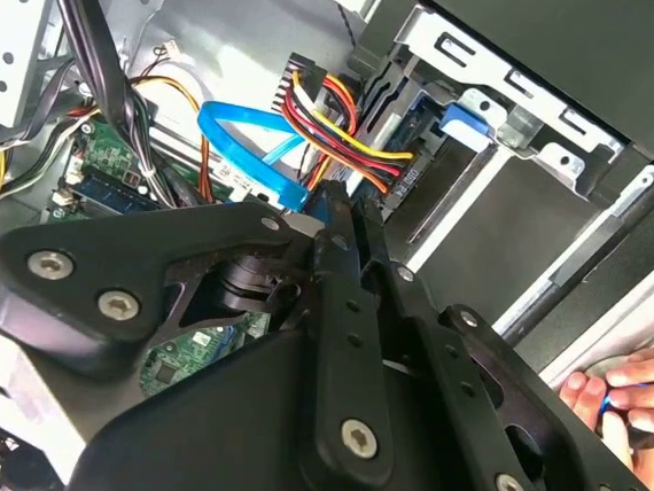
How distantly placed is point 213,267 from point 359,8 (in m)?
0.085

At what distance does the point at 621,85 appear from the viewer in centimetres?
13.5

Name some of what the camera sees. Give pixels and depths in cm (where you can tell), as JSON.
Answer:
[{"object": "light-blue flat cable", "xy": [236, 140]}, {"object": "black connector", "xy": [403, 180], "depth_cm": 15.9}]

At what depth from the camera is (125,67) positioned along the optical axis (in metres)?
0.238

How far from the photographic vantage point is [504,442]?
0.075 metres

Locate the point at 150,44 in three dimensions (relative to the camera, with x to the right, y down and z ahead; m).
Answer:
(-0.112, -0.128, 0.282)

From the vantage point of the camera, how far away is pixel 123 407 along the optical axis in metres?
0.065

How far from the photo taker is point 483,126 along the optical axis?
157 mm

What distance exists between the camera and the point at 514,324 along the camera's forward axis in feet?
0.594

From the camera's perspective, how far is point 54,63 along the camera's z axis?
0.218m

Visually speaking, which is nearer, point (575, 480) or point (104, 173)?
point (575, 480)

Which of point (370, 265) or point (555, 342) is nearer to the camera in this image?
point (370, 265)

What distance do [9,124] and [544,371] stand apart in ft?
0.719

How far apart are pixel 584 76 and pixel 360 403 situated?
0.395 ft

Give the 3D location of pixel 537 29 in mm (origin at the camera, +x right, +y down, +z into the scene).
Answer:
(59, -61, 128)

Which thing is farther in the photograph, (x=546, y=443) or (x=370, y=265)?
(x=370, y=265)

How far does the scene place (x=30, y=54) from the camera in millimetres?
142

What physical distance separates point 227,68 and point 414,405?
0.876 ft
